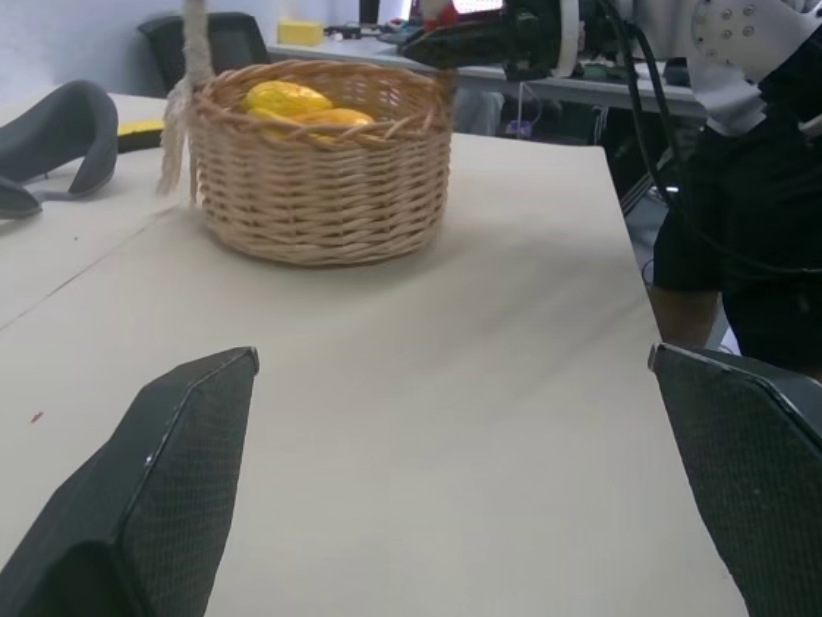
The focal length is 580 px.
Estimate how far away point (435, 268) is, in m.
0.426
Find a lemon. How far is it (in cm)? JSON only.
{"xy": [277, 97], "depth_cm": 44.0}
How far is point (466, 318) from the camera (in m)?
0.374
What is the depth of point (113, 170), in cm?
51.4
